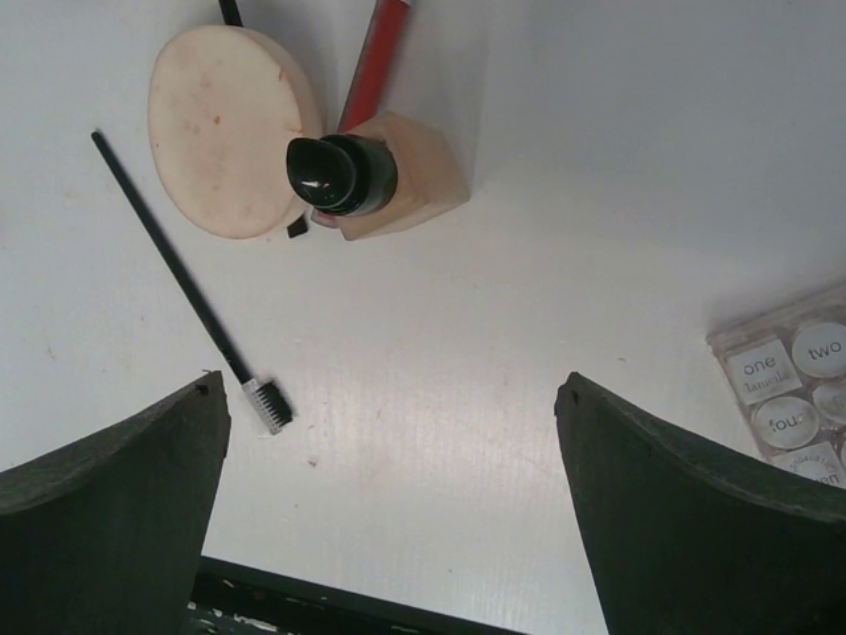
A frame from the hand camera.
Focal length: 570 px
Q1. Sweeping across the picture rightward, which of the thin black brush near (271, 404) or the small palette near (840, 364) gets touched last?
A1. The small palette

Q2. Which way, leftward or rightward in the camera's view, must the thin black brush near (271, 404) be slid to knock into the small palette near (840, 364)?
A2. Rightward

